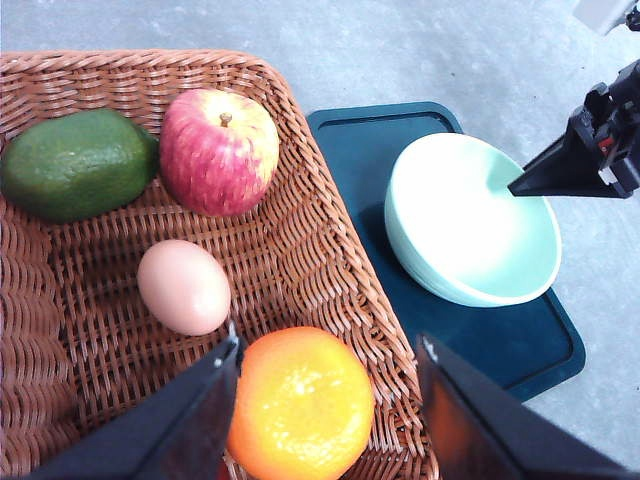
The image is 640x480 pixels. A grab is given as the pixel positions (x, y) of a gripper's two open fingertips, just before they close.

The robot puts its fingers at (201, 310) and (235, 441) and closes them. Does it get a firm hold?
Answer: No

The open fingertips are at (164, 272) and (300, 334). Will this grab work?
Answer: No

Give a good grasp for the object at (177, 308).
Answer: [[141, 341], [217, 257]]

